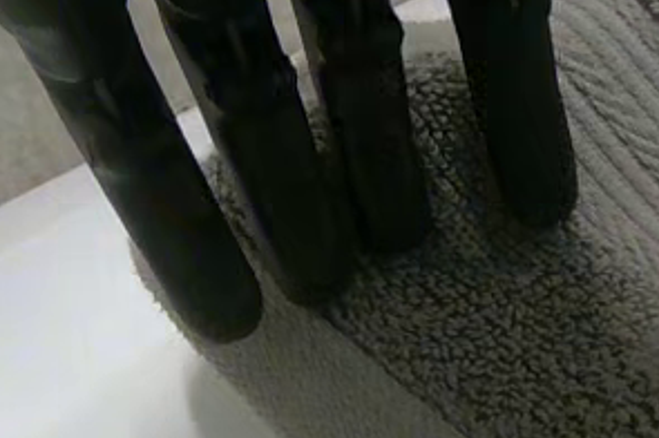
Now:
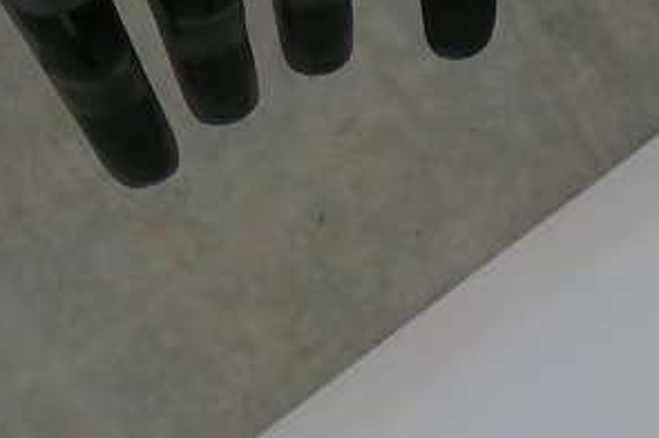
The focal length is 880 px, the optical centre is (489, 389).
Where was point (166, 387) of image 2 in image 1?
out of view
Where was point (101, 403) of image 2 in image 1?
out of view
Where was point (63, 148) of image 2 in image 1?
out of view
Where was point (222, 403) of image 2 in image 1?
out of view
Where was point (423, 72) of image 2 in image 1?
out of view
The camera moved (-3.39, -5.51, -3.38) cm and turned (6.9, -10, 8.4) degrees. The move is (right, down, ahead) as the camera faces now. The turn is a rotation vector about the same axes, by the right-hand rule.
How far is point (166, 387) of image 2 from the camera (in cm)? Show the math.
Match in image 1: out of view, so can't triangulate
Depth: about 63.3 cm
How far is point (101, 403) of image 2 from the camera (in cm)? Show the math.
Match in image 1: out of view, so can't triangulate
Depth: about 62.2 cm
